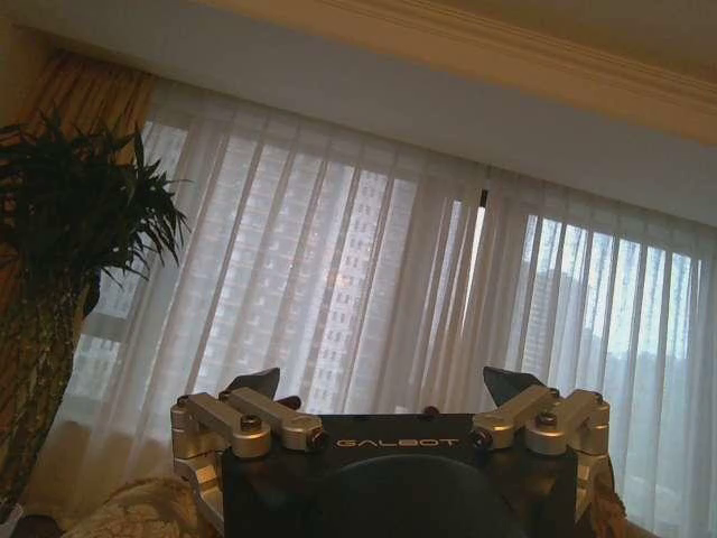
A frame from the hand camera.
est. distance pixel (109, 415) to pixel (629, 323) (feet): 9.4
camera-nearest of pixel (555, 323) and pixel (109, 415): pixel (109, 415)
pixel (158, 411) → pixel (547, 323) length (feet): 7.0
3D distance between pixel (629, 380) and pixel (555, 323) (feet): 1.7
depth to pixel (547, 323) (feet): 8.2
